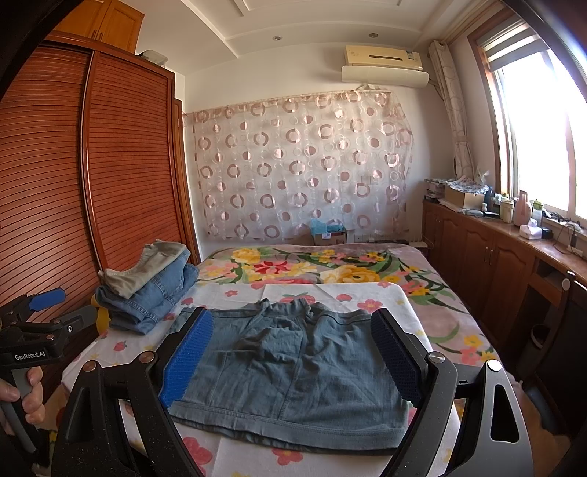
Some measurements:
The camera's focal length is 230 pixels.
The difference in camera distance, the spot at pixel (x=359, y=94) minus the spot at pixel (x=122, y=111), is 3 feet.
From the viewpoint of this photo, the spot at pixel (x=376, y=129) is 6 feet away.
Comparing how far the spot at pixel (x=314, y=157) and the spot at pixel (x=164, y=167) are from the camera, the nearer is the spot at pixel (x=164, y=167).
Measured from the camera, the spot at pixel (x=254, y=157) is 7 feet away.
The distance between the camera and the spot at pixel (x=374, y=149) comes out to 6 feet.
The distance separating the spot at pixel (x=164, y=167) and the spot at pixel (x=254, y=157) is roughly 3 feet.
